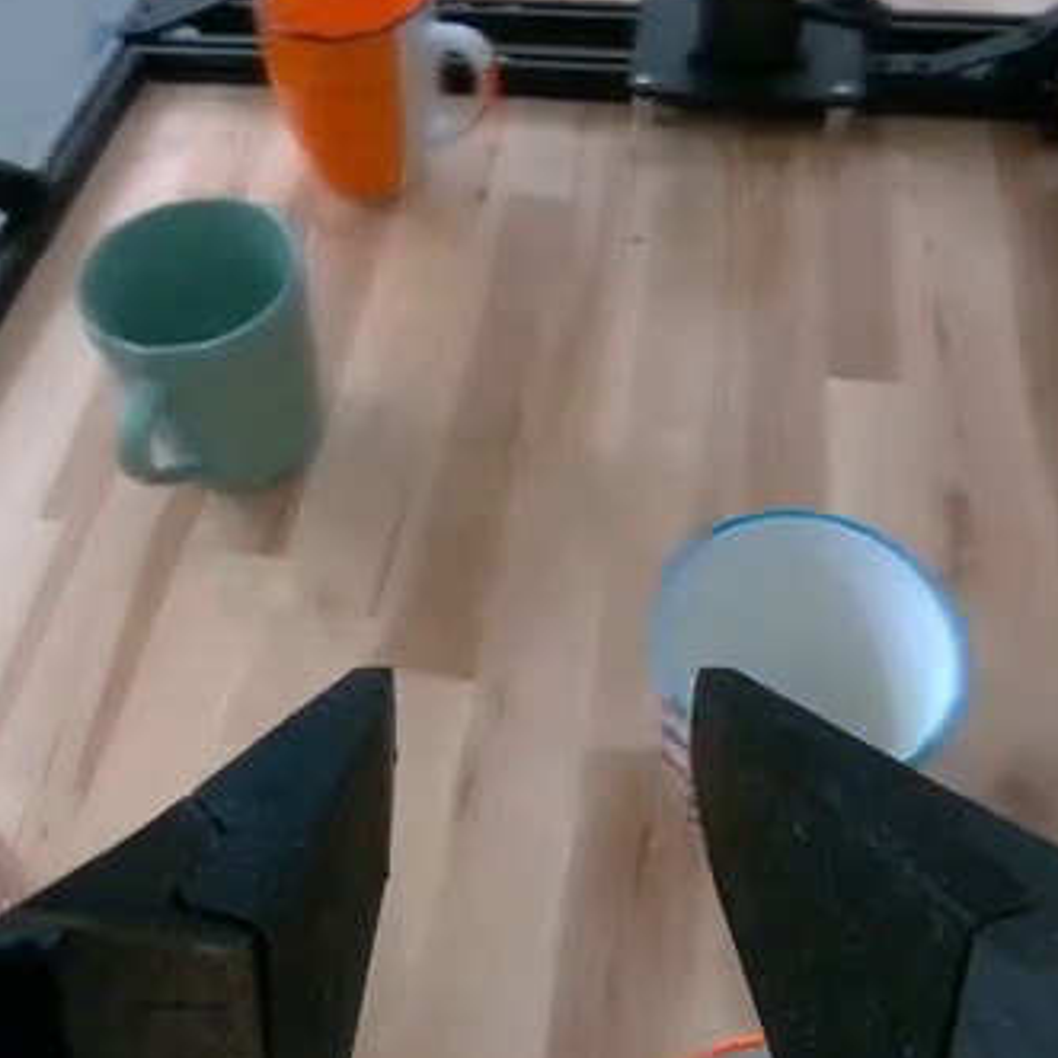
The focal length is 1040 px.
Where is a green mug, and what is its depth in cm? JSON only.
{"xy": [190, 276], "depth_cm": 44.2}
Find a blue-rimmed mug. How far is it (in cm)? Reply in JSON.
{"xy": [800, 602], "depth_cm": 31.1}
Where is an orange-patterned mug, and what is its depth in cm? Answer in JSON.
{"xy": [362, 46], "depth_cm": 48.6}
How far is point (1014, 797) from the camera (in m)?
0.36
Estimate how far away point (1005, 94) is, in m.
0.57
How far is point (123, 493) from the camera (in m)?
0.46
